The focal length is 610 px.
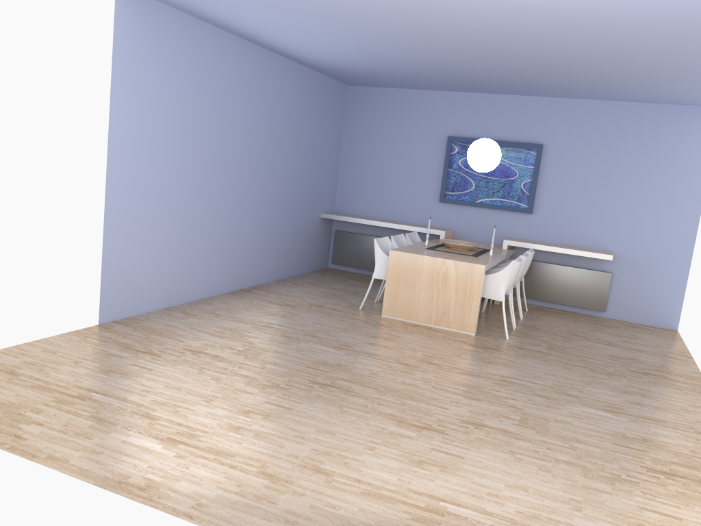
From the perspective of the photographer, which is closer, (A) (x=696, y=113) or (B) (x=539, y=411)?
(B) (x=539, y=411)

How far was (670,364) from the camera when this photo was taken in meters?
5.83

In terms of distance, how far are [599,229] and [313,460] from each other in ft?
19.2

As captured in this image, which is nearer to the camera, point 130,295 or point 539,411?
point 539,411

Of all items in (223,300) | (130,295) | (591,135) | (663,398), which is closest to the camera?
(663,398)

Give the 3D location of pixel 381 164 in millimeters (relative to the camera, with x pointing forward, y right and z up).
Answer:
(8748, 449, 1425)

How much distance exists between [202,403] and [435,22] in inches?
130

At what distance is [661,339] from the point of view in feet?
22.6

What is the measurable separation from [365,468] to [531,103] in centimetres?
615

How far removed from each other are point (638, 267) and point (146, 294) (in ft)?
19.1

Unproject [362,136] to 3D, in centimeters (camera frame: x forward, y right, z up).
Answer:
(882, 17, 183)

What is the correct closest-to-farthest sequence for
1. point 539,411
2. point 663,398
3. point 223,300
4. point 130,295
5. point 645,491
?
point 645,491, point 539,411, point 663,398, point 130,295, point 223,300

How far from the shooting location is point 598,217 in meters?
7.71

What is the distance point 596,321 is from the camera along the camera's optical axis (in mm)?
7471

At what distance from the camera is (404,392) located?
4.26 m

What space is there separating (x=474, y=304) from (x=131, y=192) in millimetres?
3382

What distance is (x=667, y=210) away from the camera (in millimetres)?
7404

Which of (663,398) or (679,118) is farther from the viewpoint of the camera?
(679,118)

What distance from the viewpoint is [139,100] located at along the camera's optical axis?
506 cm

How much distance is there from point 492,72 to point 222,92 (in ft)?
9.45

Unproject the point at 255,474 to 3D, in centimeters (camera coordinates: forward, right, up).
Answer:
(293, -46, -102)

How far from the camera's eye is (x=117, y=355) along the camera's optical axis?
4.35 metres

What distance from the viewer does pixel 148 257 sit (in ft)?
18.0
